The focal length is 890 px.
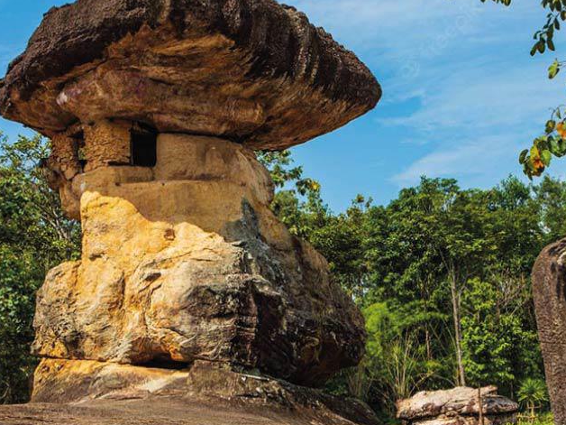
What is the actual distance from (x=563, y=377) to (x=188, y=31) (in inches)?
282

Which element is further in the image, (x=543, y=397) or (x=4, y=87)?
(x=543, y=397)

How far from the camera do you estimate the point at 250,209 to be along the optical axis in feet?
43.0

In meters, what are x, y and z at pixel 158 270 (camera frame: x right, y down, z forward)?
(-1.67, 0.77, 12.05)

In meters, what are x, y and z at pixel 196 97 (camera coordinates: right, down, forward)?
(-1.25, -1.66, 12.90)

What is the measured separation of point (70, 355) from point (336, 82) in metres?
5.58

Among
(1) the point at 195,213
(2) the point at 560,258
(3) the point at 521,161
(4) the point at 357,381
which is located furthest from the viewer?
(4) the point at 357,381

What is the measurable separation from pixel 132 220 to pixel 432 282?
850 inches

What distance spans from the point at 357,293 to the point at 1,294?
19.0 meters

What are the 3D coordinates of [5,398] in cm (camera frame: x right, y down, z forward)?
(-849, 569, 2792)

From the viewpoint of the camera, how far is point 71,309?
12.7 m

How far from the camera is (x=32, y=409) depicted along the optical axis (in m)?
9.00

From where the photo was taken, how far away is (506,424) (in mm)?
26244

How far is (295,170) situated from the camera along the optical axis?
27.2 meters

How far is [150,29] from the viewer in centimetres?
1133

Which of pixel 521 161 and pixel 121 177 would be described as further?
pixel 121 177

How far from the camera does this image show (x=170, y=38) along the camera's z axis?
11.5 m

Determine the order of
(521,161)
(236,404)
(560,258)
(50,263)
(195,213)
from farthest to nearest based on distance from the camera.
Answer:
(50,263), (195,213), (236,404), (521,161), (560,258)

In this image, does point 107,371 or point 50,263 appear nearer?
point 107,371

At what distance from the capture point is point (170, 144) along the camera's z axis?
43.2ft

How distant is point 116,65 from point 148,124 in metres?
1.49

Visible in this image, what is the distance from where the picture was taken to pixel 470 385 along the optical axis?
30.3 metres

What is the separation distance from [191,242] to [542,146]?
618 centimetres
